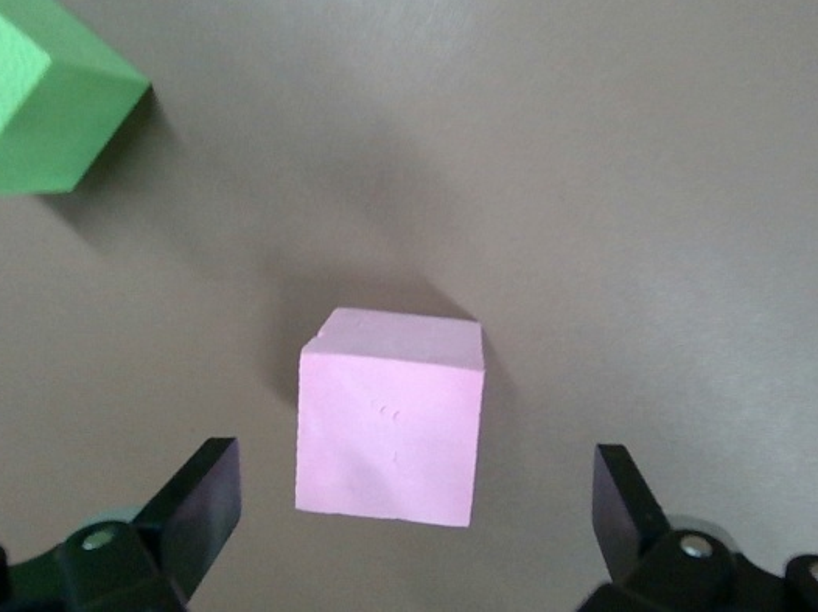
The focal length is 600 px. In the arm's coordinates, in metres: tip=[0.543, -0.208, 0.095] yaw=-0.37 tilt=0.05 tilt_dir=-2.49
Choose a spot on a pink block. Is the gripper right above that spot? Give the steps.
Pink block: at (391, 382)
Spot straight below the gripper: (428, 412)
Gap right in the picture ~ -0.013 m
Gap up in the picture ~ 0.011 m
Picture right, in the arm's axes = (cos(yaw), sin(yaw)) = (cos(-0.37), sin(-0.37)) = (0.932, -0.362)
Picture up, in the arm's axes = (-sin(yaw), cos(yaw)) = (0.362, 0.932)
Move = gap right * picture right + gap up * picture up = -0.013 * (0.932, -0.362) + 0.011 * (0.362, 0.932) = (-0.008, 0.015) m
Goal = tip + move = (0.543, -0.208) + (-0.008, 0.015) = (0.535, -0.193) m
Length of the move = sqrt((-0.008)**2 + 0.015**2) = 0.017 m
Lined up (within 0.02 m)? 0.017 < 0.02, so yes
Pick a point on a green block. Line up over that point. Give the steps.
Green block: at (44, 92)
Spot straight below the gripper: (428, 412)
Gap right in the picture ~ -0.128 m
Gap up in the picture ~ 0.111 m
Picture right, in the arm's axes = (cos(yaw), sin(yaw)) = (cos(-0.37), sin(-0.37)) = (0.932, -0.362)
Picture up, in the arm's axes = (-sin(yaw), cos(yaw)) = (0.362, 0.932)
Move = gap right * picture right + gap up * picture up = -0.128 * (0.932, -0.362) + 0.111 * (0.362, 0.932) = (-0.079, 0.150) m
Goal = tip + move = (0.543, -0.208) + (-0.079, 0.150) = (0.464, -0.058) m
Length of the move = sqrt((-0.079)**2 + 0.150**2) = 0.170 m
Lined up already (within 0.02 m)? 0.170 >= 0.02, so no
